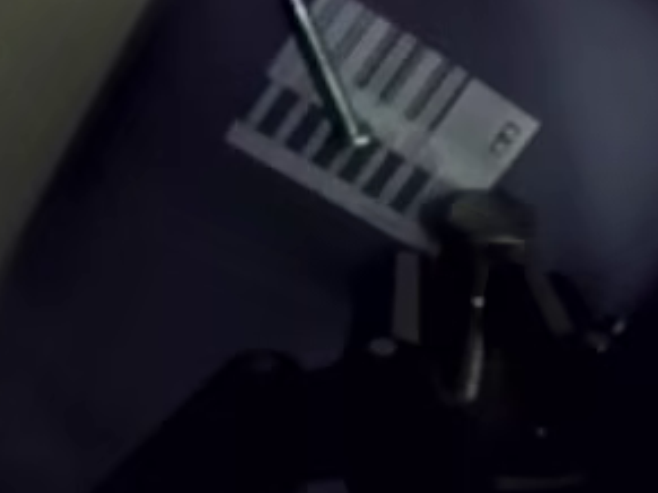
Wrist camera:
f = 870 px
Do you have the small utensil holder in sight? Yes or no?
no
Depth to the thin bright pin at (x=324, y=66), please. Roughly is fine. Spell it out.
fifteen centimetres
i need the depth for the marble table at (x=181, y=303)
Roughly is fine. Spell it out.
marble table not visible
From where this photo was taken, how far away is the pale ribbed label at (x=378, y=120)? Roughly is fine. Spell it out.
sixteen centimetres
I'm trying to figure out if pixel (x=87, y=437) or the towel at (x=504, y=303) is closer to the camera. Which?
no towel in view
